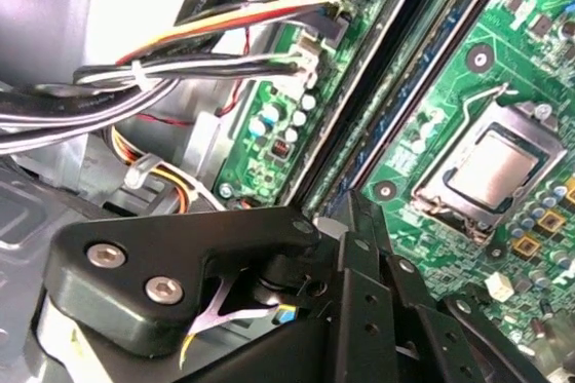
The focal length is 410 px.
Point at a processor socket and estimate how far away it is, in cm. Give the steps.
Position in the image: (483, 177)
Opposite edges: (450, 212), (533, 118)
Span in pixels = sqrt((533 - 450)^2 + (212 - 118)^2) = 125 px
Real span: about 5.9 cm
Depth = focal length * real span / span in pixels = 410 * 5.9 / 125 = 19.4 cm
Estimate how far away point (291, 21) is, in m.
0.135
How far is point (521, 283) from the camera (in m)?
0.238
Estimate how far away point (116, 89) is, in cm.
14.3
